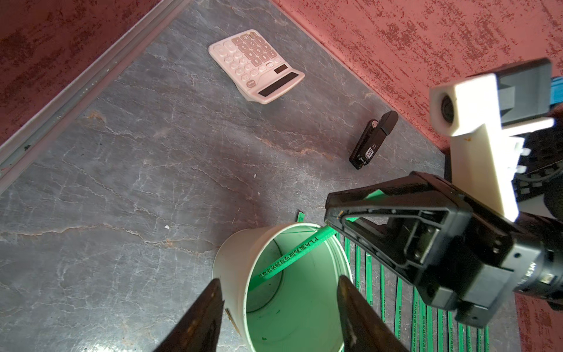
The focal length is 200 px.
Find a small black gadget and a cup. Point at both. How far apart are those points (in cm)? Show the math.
Small black gadget: pixel (373, 140), depth ≈ 42.2 cm
Cup: pixel (231, 289), depth ≈ 16.5 cm
Difference in the image plane ≈ 28.7 cm
Depth difference = 42.2 − 16.5 = 25.7 cm
Total distance = √(difference in the image plane² + depth difference²) = √(28.7² + 25.7²) = 38.5 cm
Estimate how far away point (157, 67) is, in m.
0.305
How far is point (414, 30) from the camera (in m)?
0.427
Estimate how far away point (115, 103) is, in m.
0.270
